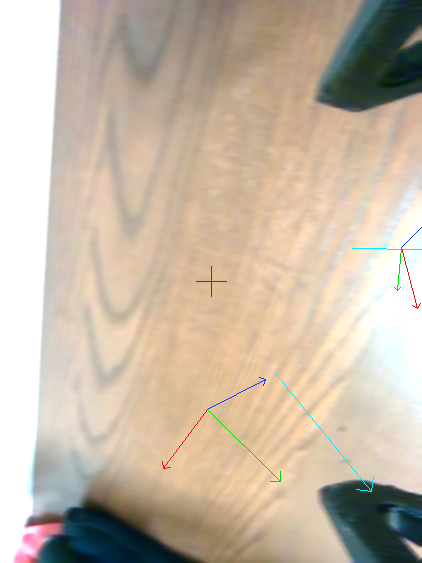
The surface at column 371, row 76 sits 8.1 cm from the camera.
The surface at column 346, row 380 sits 35.0 cm from the camera.
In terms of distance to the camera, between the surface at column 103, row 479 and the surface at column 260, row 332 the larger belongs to the surface at column 103, row 479.
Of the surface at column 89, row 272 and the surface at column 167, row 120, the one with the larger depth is the surface at column 89, row 272.
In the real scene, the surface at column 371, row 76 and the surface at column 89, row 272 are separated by 38.1 cm, point to point.
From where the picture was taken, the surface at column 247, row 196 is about 33.2 cm away.
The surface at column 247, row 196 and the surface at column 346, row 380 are 19.0 cm apart.
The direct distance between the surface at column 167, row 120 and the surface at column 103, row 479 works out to 48.2 cm.
